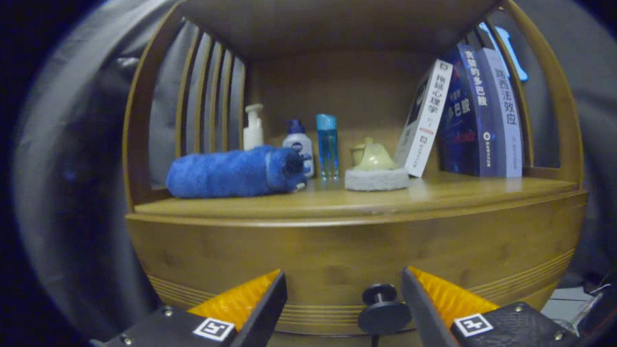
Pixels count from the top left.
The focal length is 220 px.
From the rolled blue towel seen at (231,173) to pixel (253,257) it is 11.6 cm.
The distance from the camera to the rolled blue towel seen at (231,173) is 23.7 cm.
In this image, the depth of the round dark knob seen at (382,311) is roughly 11.0 cm.
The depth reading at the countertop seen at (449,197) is 15.9 cm.
